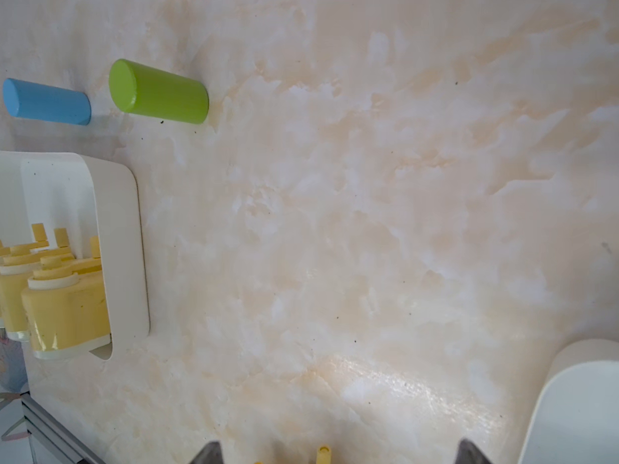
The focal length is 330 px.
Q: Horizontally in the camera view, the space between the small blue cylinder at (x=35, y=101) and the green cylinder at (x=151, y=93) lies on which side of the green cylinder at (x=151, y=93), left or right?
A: left
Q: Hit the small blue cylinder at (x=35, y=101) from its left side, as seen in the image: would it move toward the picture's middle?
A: yes
